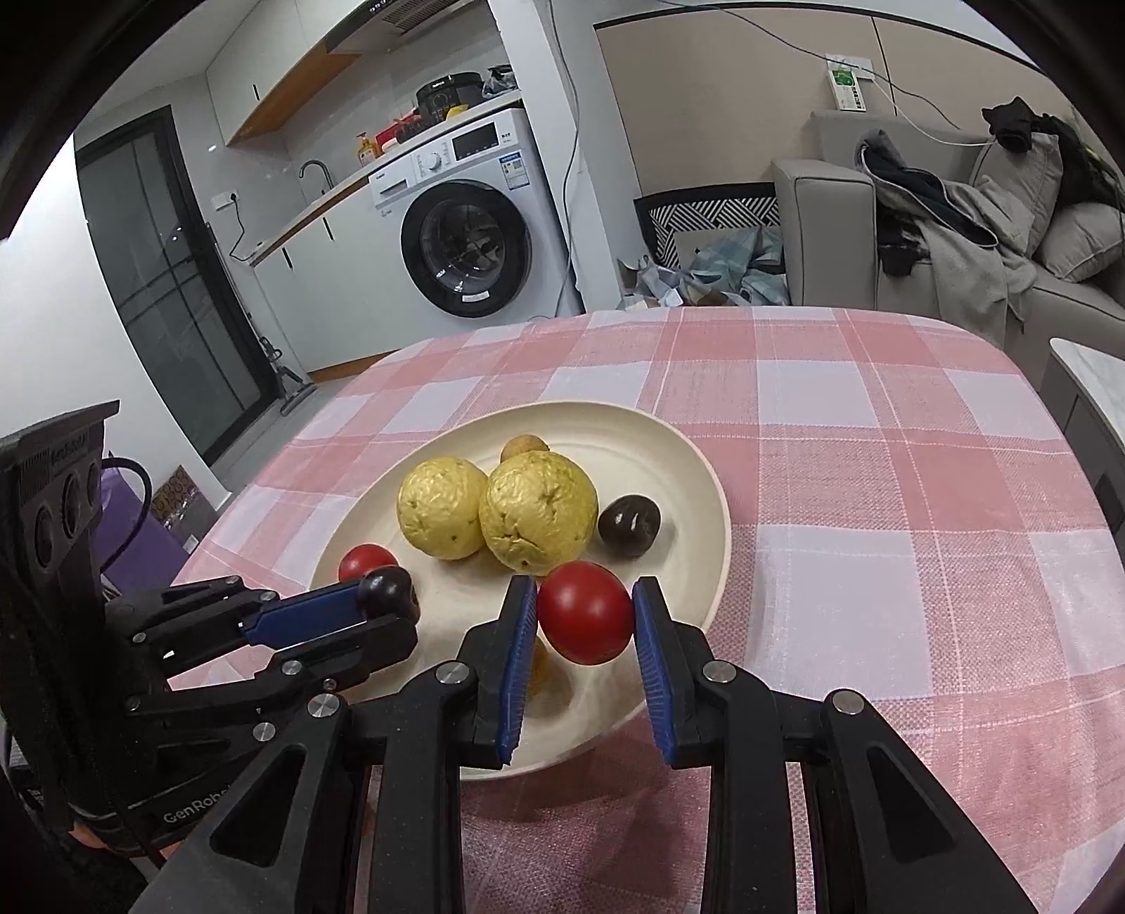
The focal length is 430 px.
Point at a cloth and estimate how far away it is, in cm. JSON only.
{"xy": [923, 553], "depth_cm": 13.7}
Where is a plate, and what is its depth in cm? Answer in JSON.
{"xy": [631, 452], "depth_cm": 21.3}
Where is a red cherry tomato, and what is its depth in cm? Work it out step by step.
Pixel: (583, 604)
Edge pixels: (553, 570), (617, 655)
Apparent size = √((617 - 553)² + (655 - 570)²) = 106 px
Physical size ≈ 3.0 cm
Distance = focal length × physical size / apparent size = 430 × 3.0 / 106 = 12.2 cm
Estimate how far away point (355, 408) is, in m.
0.397
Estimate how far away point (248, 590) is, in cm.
13.4
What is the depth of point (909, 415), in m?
0.194
